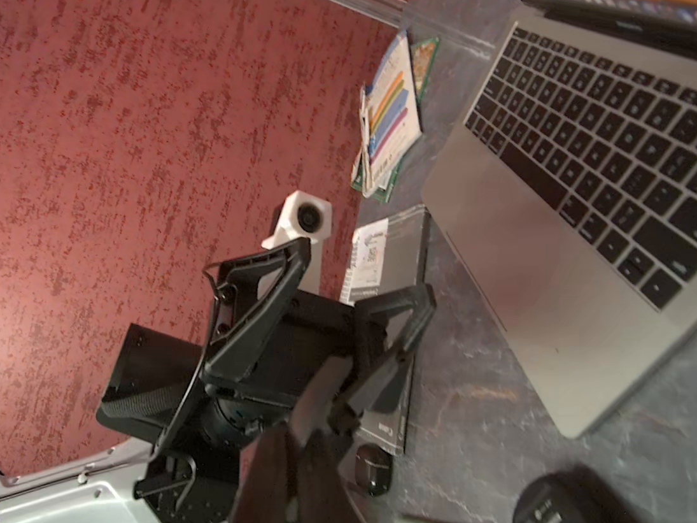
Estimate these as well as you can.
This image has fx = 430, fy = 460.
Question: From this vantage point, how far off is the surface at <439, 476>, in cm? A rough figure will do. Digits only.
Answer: 42

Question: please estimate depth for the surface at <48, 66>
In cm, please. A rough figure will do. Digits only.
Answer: 61

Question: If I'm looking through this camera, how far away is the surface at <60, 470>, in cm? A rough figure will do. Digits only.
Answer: 35

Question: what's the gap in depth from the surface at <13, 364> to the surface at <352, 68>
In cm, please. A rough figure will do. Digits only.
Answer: 17

